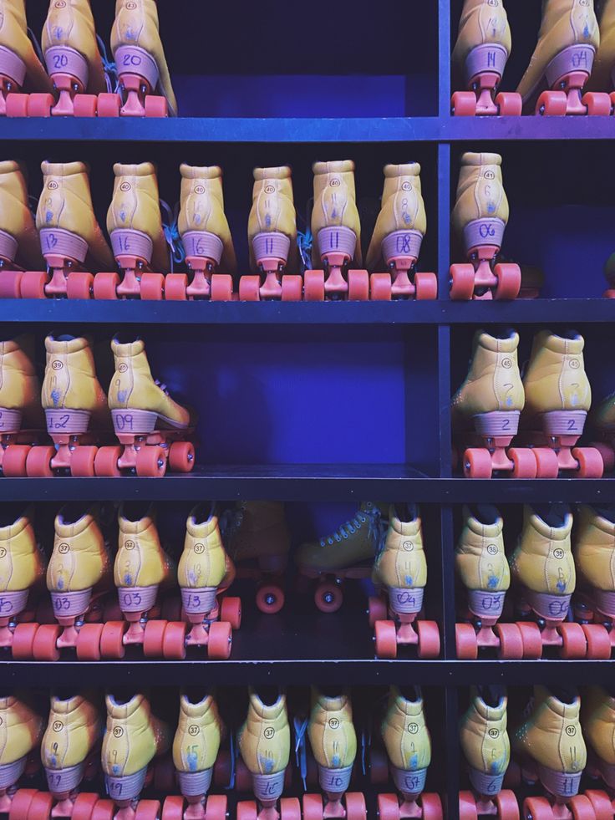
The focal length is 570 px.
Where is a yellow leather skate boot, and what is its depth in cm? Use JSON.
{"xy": [204, 229], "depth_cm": 95.3}
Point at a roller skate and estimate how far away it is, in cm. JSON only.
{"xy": [204, 591], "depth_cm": 96.1}
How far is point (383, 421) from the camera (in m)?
1.211
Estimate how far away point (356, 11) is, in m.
1.064
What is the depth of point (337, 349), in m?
1.203
